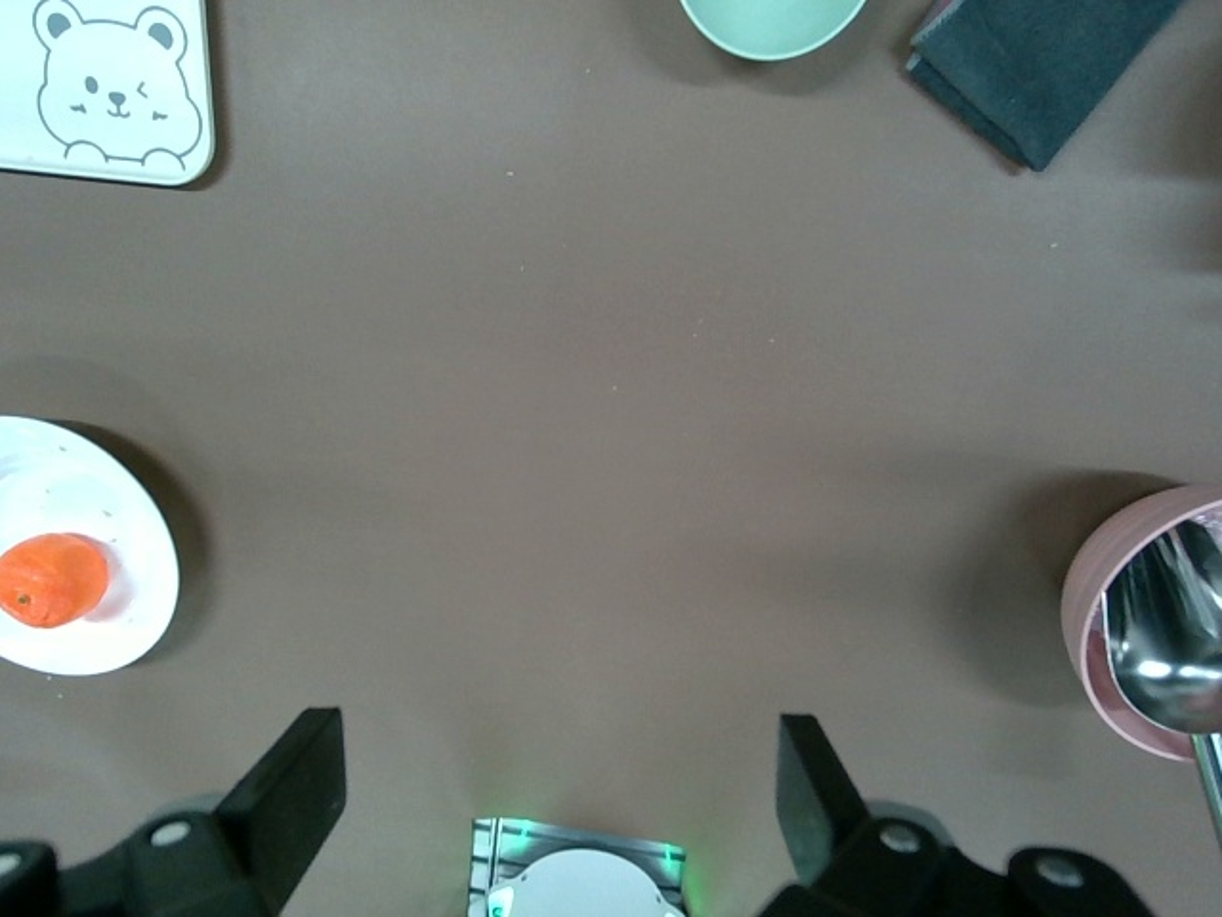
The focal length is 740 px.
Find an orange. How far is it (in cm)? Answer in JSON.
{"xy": [50, 579], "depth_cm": 56.3}
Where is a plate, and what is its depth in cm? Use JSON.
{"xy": [119, 616], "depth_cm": 61.5}
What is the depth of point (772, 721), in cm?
61.4
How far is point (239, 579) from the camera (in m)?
0.613
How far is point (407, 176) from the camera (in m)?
0.507
